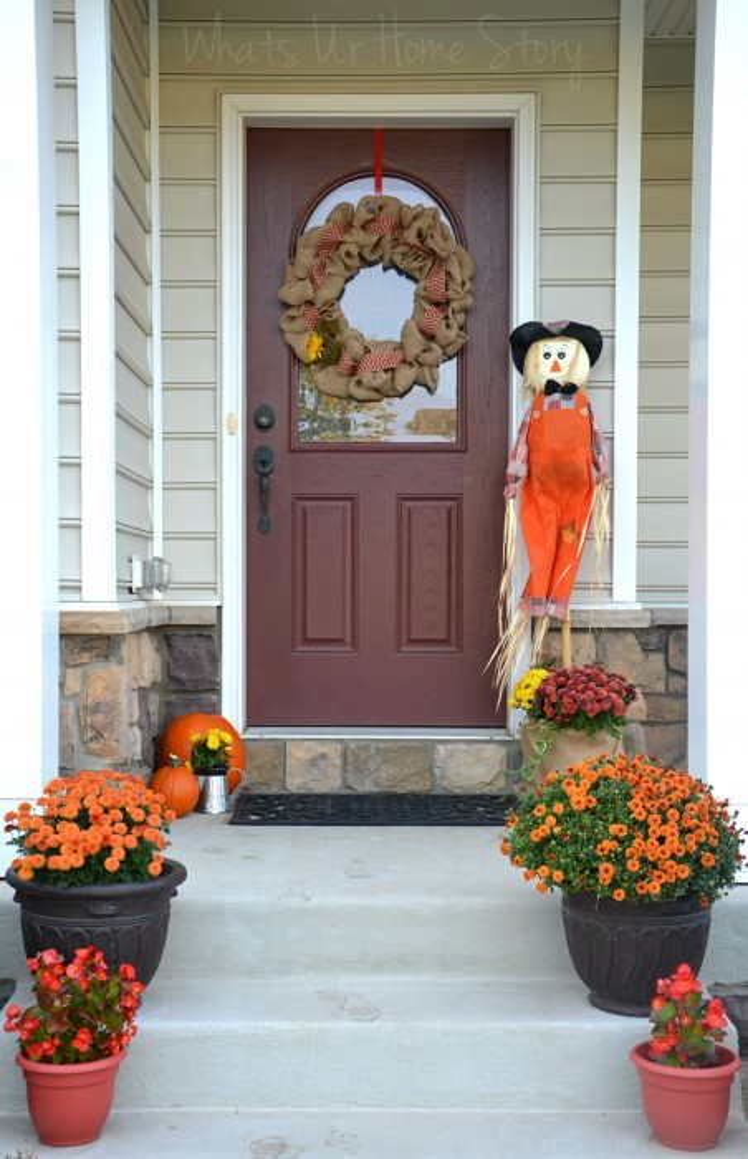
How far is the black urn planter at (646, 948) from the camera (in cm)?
265.6
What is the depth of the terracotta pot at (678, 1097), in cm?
241.6
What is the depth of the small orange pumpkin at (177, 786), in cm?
385.1
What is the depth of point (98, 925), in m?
2.641
